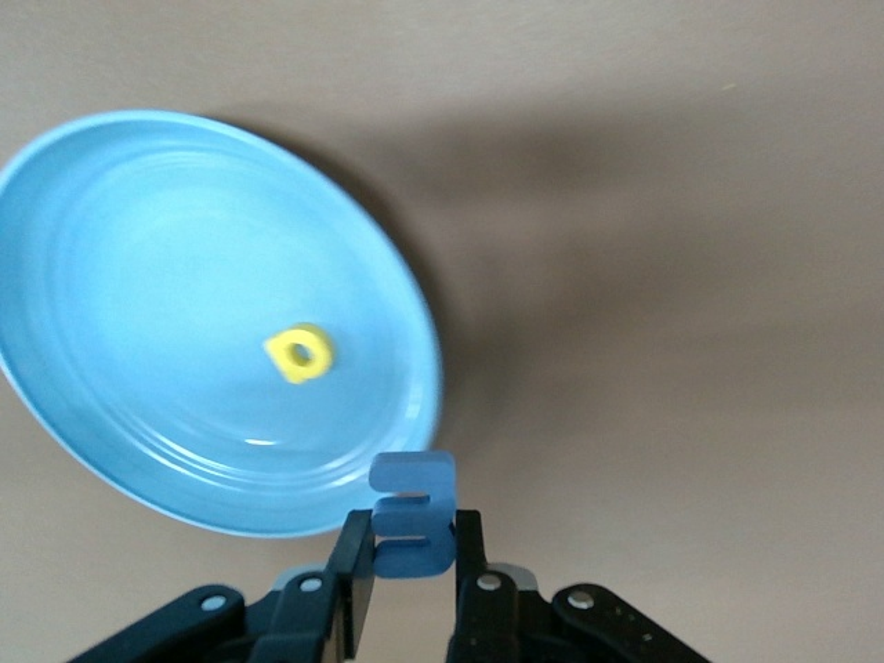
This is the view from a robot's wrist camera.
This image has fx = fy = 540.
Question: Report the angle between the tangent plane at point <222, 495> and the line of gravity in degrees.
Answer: 57

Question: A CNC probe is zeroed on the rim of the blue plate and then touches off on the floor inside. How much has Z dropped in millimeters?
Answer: 20

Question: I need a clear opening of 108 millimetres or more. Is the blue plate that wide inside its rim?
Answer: yep

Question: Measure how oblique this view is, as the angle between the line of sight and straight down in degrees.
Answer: 27

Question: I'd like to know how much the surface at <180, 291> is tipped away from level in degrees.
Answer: 0

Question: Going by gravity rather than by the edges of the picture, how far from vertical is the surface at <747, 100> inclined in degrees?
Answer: 90

